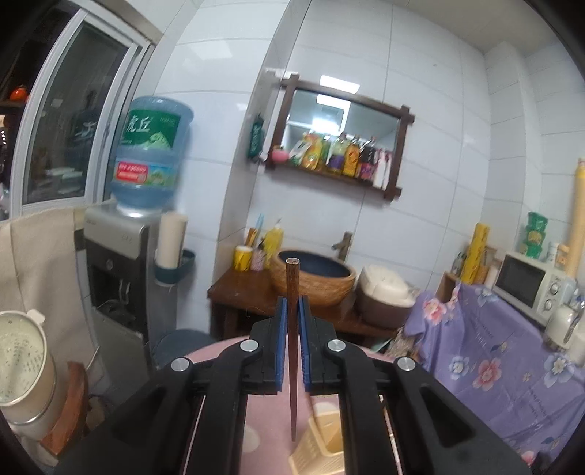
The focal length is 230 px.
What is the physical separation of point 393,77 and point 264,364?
1.539 m

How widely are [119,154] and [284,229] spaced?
35.30 inches

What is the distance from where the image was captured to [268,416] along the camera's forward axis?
35.5cm

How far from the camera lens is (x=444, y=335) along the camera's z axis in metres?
0.758

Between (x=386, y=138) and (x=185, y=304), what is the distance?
1.353 m

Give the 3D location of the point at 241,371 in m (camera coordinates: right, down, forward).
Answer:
(-0.017, 0.042, 0.066)

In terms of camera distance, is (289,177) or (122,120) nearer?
(122,120)

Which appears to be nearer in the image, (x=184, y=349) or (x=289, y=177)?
(x=184, y=349)

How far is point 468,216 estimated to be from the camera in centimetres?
114.1

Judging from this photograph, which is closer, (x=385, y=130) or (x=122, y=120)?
(x=122, y=120)

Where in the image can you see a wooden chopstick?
(292,329)

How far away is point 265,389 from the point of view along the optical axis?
64 millimetres

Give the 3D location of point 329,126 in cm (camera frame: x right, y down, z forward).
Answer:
(20.3, -64.8, 109.7)

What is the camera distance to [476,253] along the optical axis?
0.970 meters

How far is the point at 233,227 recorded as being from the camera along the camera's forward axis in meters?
1.009

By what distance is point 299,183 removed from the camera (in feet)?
3.841

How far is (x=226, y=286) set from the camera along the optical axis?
895 mm

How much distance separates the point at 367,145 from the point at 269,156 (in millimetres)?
505
